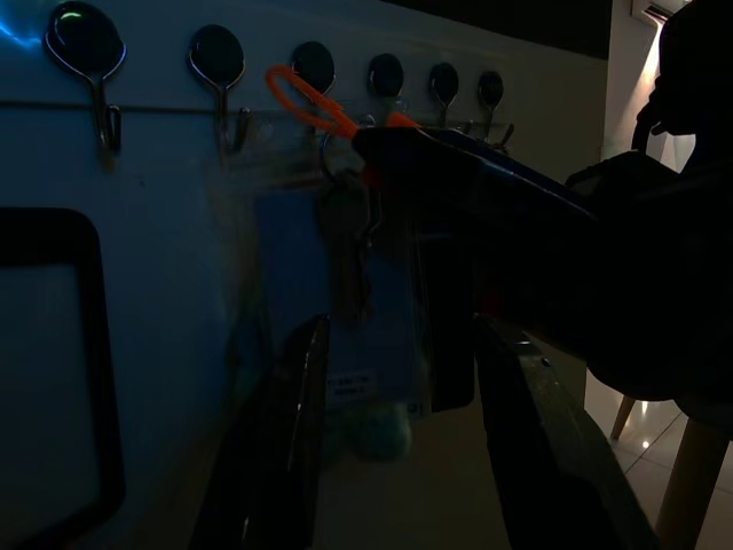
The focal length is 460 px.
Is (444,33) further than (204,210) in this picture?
Yes

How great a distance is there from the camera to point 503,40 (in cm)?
28.7

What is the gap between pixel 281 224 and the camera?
6.36 inches

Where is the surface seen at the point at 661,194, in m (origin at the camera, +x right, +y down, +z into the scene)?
(0.074, -0.022, 0.121)

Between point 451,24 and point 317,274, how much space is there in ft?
0.58

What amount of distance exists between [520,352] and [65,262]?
5.51 inches

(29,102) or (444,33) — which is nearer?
(29,102)

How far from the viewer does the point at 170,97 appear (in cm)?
16.1

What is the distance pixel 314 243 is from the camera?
0.524ft

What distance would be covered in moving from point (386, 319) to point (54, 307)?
10.6 centimetres

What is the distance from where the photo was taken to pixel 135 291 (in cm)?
16.6

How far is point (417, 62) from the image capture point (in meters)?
0.24

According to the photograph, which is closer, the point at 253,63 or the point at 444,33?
the point at 253,63

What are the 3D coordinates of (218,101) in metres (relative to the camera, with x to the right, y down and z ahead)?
(-0.058, -0.066, 0.173)

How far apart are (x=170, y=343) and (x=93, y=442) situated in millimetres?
41

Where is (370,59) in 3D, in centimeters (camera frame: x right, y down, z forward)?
(-0.2, -10.2, 21.7)

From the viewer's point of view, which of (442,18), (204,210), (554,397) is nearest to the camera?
(554,397)

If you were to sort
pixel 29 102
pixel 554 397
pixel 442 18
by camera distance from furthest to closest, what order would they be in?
pixel 442 18, pixel 29 102, pixel 554 397

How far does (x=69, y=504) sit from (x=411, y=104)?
0.716ft

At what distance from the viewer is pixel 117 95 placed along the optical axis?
0.15m

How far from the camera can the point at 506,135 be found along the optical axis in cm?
29.4

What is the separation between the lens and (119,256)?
0.16 meters

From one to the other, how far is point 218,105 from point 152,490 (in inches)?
5.70
